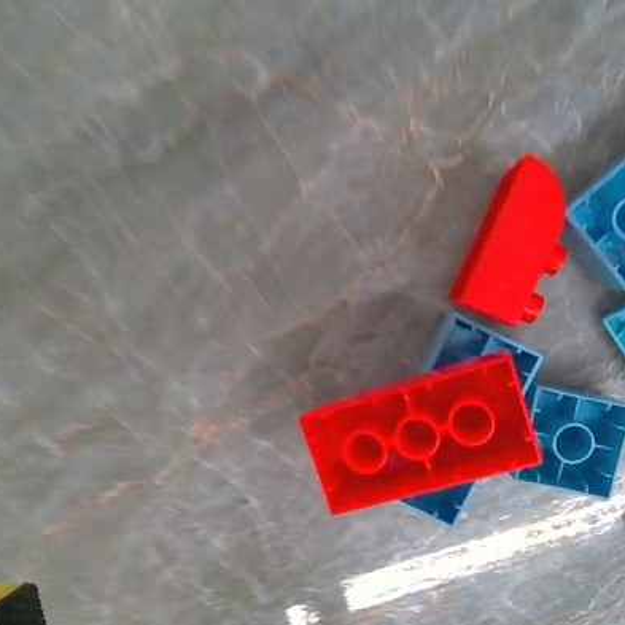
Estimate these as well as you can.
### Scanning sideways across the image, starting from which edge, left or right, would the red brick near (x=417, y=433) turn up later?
left

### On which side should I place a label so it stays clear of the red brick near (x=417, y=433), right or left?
left

